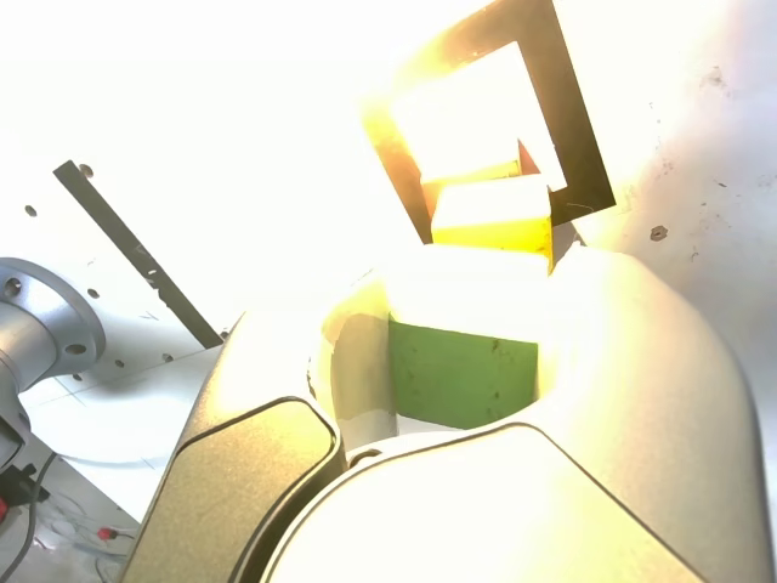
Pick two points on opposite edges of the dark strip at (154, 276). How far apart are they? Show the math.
Real span ~ 15.0 cm
Edges: (60, 165), (213, 346)
Span in the image = sqrt((213 - 60)**2 + (346 - 165)**2) = 237 px
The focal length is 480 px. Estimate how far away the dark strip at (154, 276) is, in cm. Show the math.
Depth = focal length * real span / span in the image = 480 * 15.0 / 237 = 30.4 cm
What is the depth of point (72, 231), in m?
0.31
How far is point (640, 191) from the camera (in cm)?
22.3
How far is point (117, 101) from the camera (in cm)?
25.4
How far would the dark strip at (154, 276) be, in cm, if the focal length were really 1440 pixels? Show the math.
Depth = focal length * real span / span in the image = 1440 * 15.0 / 237 = 91.1 cm
